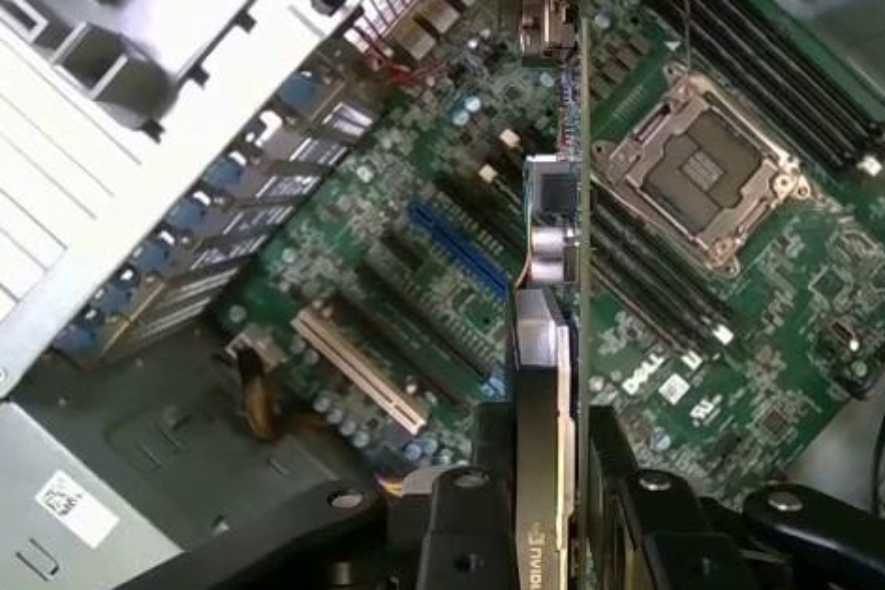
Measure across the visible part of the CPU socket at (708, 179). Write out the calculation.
Actual size ~ 8.2 cm
Edge pixels: (643, 118), (759, 226)
Size in the image = sqrt((759 - 643)**2 + (226 - 118)**2) = 158 px
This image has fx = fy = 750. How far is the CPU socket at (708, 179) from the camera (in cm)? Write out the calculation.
Distance from the camera = focal length * actual size / size in the image = 750 * 8.2 / 158 = 38.9 cm
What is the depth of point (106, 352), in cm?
28.4
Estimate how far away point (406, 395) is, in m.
0.386
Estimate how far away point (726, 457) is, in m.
0.394
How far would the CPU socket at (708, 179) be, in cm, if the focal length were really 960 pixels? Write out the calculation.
Distance from the camera = focal length * actual size / size in the image = 960 * 8.2 / 158 = 49.8 cm
